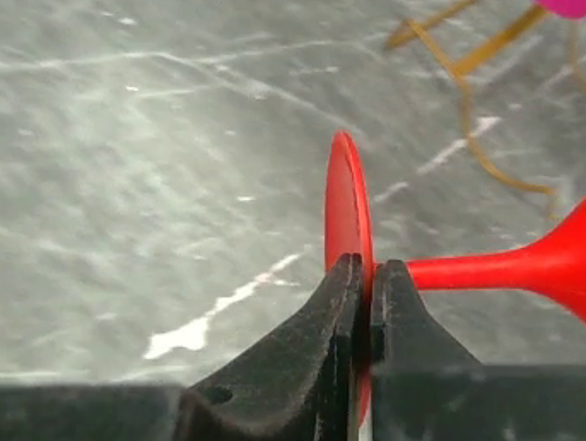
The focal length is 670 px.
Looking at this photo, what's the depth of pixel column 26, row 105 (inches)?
16.7 in or so.

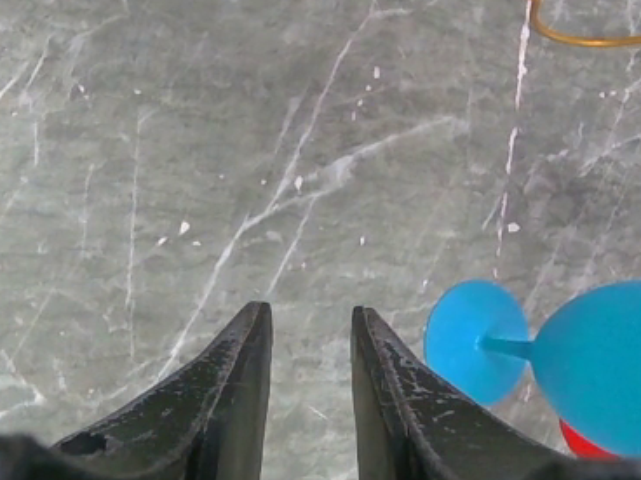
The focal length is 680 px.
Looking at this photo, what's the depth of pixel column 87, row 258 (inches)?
12.8 in or so.

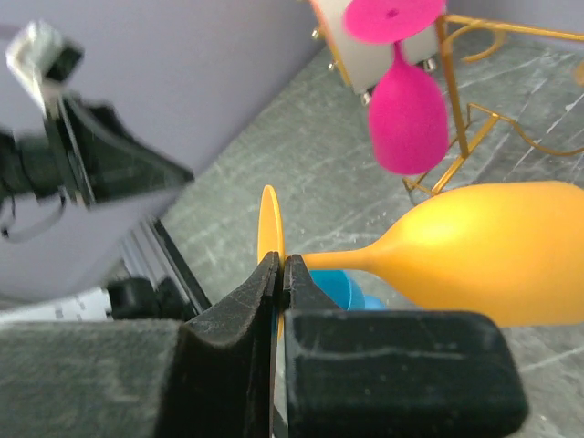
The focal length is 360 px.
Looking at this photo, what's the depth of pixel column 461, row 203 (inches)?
7.1 in or so.

